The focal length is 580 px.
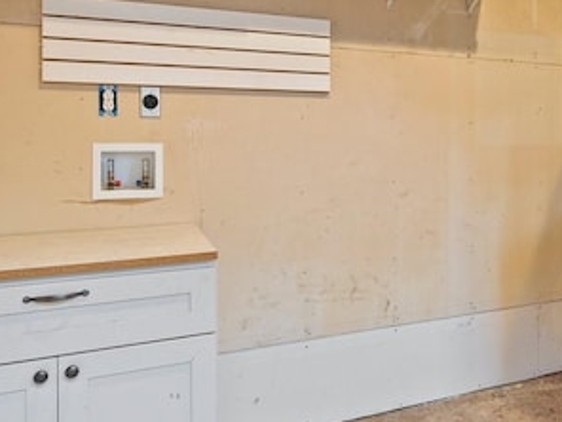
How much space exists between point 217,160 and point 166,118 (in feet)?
0.78

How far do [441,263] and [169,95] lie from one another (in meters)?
1.36

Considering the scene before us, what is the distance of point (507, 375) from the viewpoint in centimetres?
272

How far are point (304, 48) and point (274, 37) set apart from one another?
128 mm

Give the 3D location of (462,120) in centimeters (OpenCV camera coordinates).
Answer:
(83, -41, 254)

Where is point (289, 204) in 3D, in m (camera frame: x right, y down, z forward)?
(0.05, -0.03, 2.40)

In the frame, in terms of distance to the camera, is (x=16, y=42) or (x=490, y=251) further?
(x=490, y=251)

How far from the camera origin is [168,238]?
6.50ft

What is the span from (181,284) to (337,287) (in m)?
0.92

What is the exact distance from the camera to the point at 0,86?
2.10m

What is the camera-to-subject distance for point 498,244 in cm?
266

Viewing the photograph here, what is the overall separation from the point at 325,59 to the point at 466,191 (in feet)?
2.93

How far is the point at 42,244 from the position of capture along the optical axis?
6.42 ft

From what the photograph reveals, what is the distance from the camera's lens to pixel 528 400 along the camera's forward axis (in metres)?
2.54

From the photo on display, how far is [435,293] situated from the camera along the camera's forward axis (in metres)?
2.60

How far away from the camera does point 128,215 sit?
2.23 m

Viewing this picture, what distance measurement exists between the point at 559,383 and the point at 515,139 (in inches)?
46.6

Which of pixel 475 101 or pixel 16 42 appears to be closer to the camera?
pixel 16 42

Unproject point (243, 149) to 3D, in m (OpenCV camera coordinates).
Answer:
(-0.13, -0.25, 2.32)

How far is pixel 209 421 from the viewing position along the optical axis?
1.75 meters

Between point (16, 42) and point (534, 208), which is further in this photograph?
point (534, 208)
